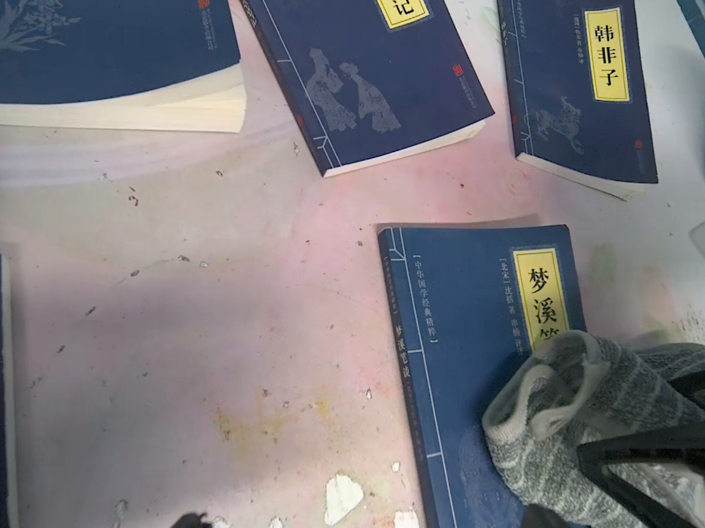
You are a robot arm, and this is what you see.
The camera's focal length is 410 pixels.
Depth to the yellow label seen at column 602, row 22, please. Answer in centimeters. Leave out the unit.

37.1

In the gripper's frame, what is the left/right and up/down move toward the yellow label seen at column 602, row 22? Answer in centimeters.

right: 21.3 and up: 11.6

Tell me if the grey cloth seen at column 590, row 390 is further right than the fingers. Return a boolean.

true

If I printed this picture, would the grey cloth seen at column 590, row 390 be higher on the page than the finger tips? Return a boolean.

true

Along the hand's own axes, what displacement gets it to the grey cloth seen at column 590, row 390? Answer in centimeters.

right: 11.1, down: 4.9 and forward: 9.7

